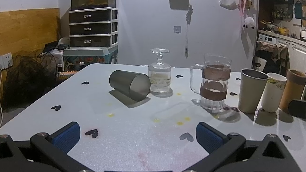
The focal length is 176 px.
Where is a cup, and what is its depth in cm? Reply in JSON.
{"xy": [129, 85], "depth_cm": 44.1}
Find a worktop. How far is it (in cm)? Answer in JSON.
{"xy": [133, 146], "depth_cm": 30.8}
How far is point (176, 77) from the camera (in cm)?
64.2
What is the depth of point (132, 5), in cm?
126.2
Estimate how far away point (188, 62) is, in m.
1.339
